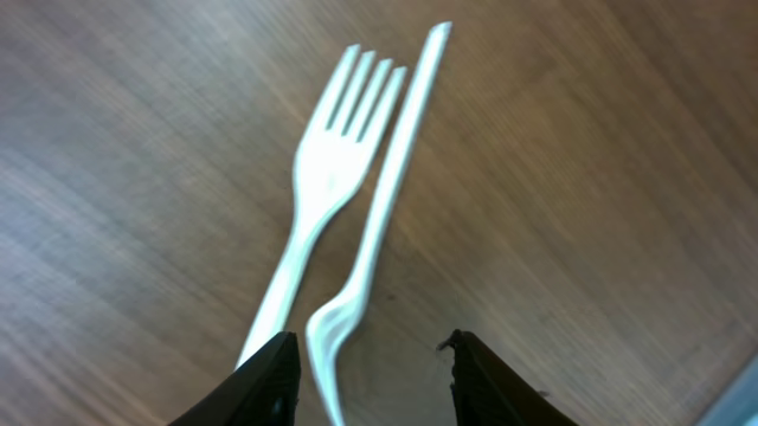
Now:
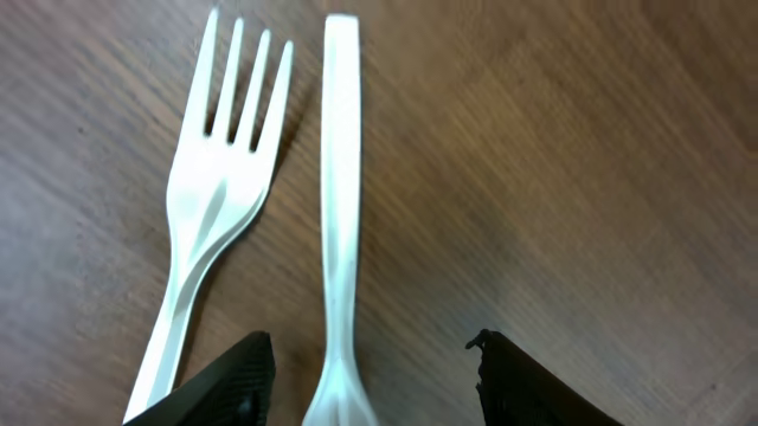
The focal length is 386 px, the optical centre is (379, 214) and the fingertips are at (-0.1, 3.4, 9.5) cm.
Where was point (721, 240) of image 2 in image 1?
[704, 227]
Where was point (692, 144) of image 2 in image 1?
[679, 149]
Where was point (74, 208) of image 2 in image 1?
[226, 179]
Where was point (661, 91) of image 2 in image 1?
[655, 108]
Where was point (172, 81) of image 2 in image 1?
[307, 90]
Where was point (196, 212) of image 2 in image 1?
[315, 186]
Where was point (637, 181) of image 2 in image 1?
[637, 176]
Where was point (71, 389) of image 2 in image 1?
[210, 317]
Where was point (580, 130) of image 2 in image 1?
[594, 135]
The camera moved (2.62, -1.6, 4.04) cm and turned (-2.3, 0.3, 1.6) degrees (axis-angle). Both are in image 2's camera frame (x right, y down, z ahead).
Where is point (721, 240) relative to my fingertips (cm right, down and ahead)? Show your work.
In image 1: (704, 227)
Lens distortion: small
Without the rotation = (704, 227) rotated by (2.3, -0.3, -1.6) degrees = (701, 202)
Shift in y = 202 - 240 = -38 px
Pixels from centre = 202 - 214 = -12 px
Depth = (focal length * move down - pixels from centre * move ahead) / shift = (386 * (-1.6) - (-12) * 4.04) / (-38) = (-617.6 - (-48.48)) / (-38) = -569.12 / (-38) = 15.0 cm
Right of the camera: about 13.5 cm
Down from the camera: about 1.0 cm
Offset = (right, down, depth) - fingertips = (13.5, 1.0, 15.0) - (-0.1, 3.4, 9.5) = (13.6, -2.4, 5.5) cm
Between the fingers? no
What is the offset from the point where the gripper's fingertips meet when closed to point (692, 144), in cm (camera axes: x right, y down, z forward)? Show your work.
In image 1: (679, 149)
Lens distortion: small
Without the rotation = (679, 149) rotated by (2.3, -0.3, -1.6) degrees = (676, 125)
Shift in y = 125 - 144 = -19 px
Pixels from centre = 125 - 214 = -89 px
Depth = (focal length * move down - pixels from centre * move ahead) / shift = (386 * (-1.6) - (-89) * 4.04) / (-19) = (-617.6 - (-359.56)) / (-19) = -258.04 / (-19) = 13.6 cm
Right of the camera: about 11.2 cm
Down from the camera: about -2.5 cm
Offset = (right, down, depth) - fingertips = (11.2, -2.5, 13.6) - (-0.1, 3.4, 9.5) = (11.3, -5.9, 4.1) cm
Between the fingers? no
